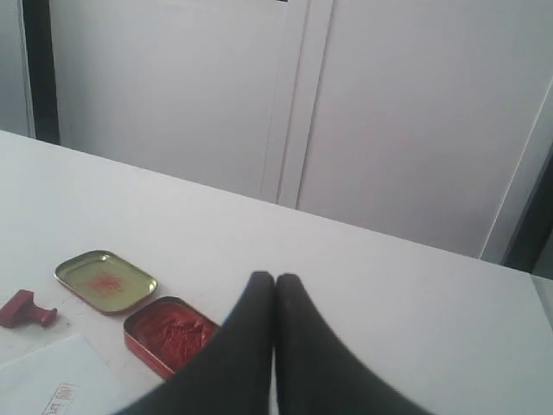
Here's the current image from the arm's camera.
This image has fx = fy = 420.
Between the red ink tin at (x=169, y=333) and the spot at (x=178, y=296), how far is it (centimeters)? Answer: 8.1cm
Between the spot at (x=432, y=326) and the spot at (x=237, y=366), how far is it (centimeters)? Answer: 57.0cm
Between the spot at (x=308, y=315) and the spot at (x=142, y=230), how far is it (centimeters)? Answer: 66.4cm
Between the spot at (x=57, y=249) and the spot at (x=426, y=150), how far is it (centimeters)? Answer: 73.2cm
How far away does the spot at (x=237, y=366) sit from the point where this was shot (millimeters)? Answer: 72mm
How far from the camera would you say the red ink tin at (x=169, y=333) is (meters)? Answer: 0.497m
